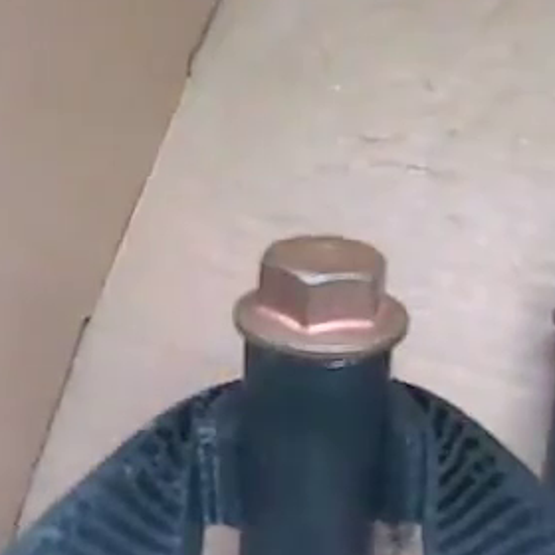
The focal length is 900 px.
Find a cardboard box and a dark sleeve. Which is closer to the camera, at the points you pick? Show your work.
Cardboard box: pixel (12, 161), depth: about 13.9 cm
Dark sleeve: pixel (310, 500), depth: about 11.0 cm
Compare the depths: 11.0 < 13.9
Answer: dark sleeve
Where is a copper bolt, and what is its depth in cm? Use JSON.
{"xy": [322, 296], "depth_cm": 10.5}
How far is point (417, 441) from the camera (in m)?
0.111
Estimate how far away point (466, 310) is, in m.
0.158
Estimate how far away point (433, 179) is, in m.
0.167
